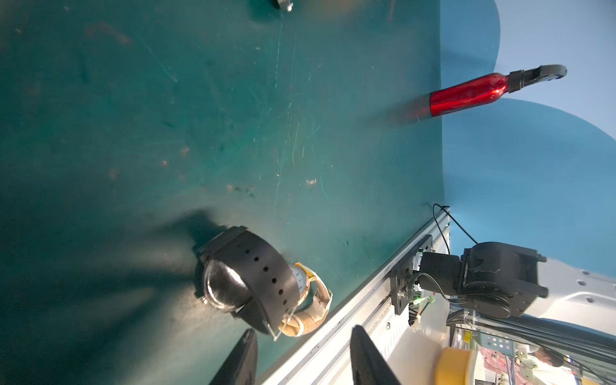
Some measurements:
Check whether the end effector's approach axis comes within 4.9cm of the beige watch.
No

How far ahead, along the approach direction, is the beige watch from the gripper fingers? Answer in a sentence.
Along the tool axis, the beige watch sits beyond the tool tip by 5.1cm.

